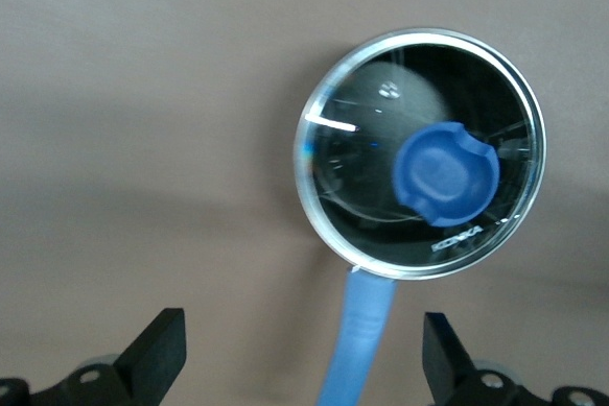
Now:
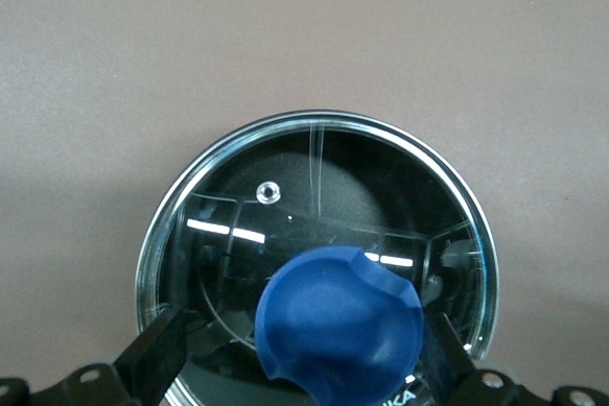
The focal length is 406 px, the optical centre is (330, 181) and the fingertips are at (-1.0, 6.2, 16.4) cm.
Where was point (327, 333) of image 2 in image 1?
[437, 180]
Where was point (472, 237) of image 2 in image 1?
[529, 131]
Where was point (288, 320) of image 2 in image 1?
[412, 170]
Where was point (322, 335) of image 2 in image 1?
[434, 181]
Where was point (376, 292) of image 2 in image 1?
[468, 154]
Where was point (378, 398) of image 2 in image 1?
[464, 220]
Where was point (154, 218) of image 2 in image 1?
[304, 112]
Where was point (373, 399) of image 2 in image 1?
[460, 220]
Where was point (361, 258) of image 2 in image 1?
[461, 130]
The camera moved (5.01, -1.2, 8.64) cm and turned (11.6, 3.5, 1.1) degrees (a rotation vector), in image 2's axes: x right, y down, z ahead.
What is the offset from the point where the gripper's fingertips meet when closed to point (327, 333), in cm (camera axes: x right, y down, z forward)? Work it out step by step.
In image 1: (437, 180)
Lens distortion: small
With the camera's turn undone = (437, 180) rotated by (-11.6, -3.5, -1.1) degrees = (413, 261)
Disparity in x = 413 - 327 = 86 px
Pixels from centre = 413 - 330 = 83 px
Depth = (focal length × move right - pixels from centre × move ahead) / disparity = (406 × 5.01 - 83 × 8.64) / 86 = (2034.06 - 717.12) / 86 = 1316.94 / 86 = 15.3 cm
Right of the camera = (x - centre x) × depth / focal length = (327 - 330) × 15.3 / 406 = -0.1 cm
Down from the camera = (y - centre y) × depth / focal length = (333 - 181) × 15.3 / 406 = 5.7 cm
Offset = (right, down, depth) - fingertips = (-0.1, 5.7, 15.3) - (-1.0, 6.2, 16.4) = (0.9, -0.5, -1.1) cm
Would the fingertips close on that exact spot? yes
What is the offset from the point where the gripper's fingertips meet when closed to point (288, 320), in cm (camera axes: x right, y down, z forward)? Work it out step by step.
In image 1: (412, 170)
Lens distortion: small
With the camera's turn undone = (412, 170) rotated by (-11.6, -3.5, -1.1) degrees = (388, 251)
Disparity in x = 388 - 288 = 100 px
Pixels from centre = 388 - 330 = 58 px
Depth = (focal length × move right - pixels from centre × move ahead) / disparity = (406 × 5.01 - 58 × 8.64) / 100 = (2034.06 - 501.12) / 100 = 1532.94 / 100 = 15.3 cm
Right of the camera = (x - centre x) × depth / focal length = (288 - 330) × 15.3 / 406 = -1.6 cm
Down from the camera = (y - centre y) × depth / focal length = (320 - 181) × 15.3 / 406 = 5.2 cm
Offset = (right, down, depth) - fingertips = (-1.6, 5.2, 15.3) - (-1.0, 6.2, 16.4) = (-0.6, -1.0, -1.1) cm
Would the fingertips close on that exact spot? maybe
